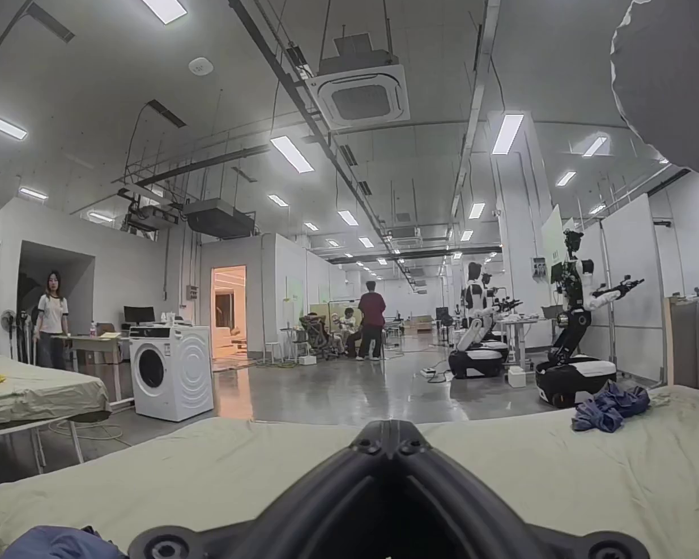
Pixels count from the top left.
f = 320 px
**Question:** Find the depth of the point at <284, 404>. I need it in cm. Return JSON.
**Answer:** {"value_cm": 351}

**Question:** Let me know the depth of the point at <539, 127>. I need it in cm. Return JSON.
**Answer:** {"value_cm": 651}

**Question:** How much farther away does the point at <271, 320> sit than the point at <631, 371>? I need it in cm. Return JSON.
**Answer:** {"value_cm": 537}

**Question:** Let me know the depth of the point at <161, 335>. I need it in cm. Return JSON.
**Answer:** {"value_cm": 256}

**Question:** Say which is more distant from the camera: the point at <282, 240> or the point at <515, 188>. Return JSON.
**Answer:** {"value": "point at <282, 240>"}

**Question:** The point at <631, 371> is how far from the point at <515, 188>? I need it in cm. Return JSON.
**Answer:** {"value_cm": 494}

